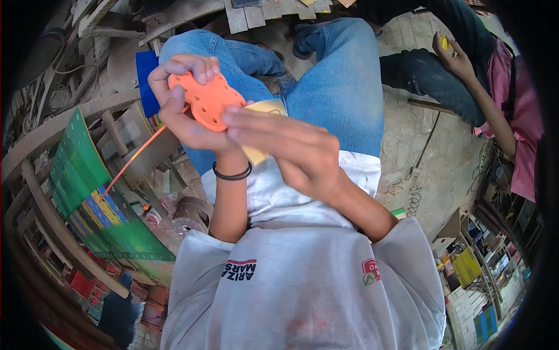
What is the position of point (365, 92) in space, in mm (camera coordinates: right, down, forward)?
(154, -150, 255)

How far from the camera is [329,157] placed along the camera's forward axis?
14.7 centimetres

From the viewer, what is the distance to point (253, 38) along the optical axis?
23.63 inches

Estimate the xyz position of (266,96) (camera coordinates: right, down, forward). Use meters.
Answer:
(-0.015, -0.134, 0.266)

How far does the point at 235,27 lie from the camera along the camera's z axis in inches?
14.43

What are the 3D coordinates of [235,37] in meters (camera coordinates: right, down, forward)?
(-0.181, -0.636, 0.598)

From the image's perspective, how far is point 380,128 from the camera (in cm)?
28.9

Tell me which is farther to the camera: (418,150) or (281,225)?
(418,150)

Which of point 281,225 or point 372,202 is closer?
point 372,202

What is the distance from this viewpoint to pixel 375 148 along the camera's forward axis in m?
0.292

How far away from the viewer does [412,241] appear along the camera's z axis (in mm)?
214

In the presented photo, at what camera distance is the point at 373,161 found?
11.61 inches

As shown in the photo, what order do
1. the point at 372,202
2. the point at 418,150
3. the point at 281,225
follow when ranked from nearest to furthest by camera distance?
the point at 372,202 < the point at 281,225 < the point at 418,150

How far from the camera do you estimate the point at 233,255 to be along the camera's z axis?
0.764ft

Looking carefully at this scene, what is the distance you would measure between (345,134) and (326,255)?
0.191 meters

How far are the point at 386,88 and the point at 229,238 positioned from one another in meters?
0.961

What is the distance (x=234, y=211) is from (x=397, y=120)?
995 millimetres

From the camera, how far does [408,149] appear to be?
896 millimetres

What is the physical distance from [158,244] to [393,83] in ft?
2.347

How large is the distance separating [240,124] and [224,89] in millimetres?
59

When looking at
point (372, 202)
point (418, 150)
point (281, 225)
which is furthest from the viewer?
point (418, 150)

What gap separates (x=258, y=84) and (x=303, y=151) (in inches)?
7.72
